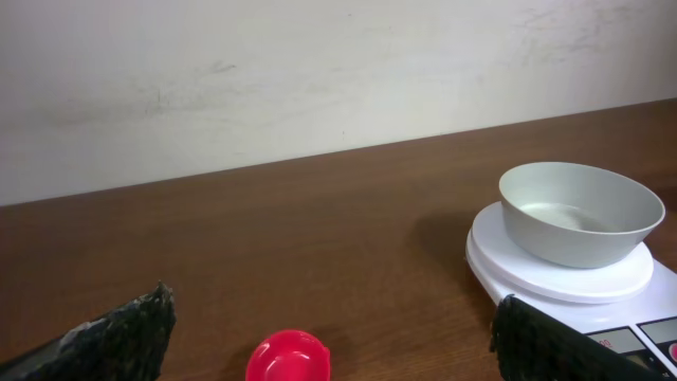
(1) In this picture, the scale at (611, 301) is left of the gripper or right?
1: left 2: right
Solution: 2
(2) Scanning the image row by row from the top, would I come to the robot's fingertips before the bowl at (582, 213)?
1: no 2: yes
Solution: 1
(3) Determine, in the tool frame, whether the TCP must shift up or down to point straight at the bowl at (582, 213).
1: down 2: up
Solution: 1
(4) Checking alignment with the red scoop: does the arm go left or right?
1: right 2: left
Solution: 2
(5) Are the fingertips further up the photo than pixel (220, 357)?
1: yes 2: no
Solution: 1
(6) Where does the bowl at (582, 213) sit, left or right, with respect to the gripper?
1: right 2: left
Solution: 1
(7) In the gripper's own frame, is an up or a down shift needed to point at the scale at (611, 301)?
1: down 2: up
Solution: 1
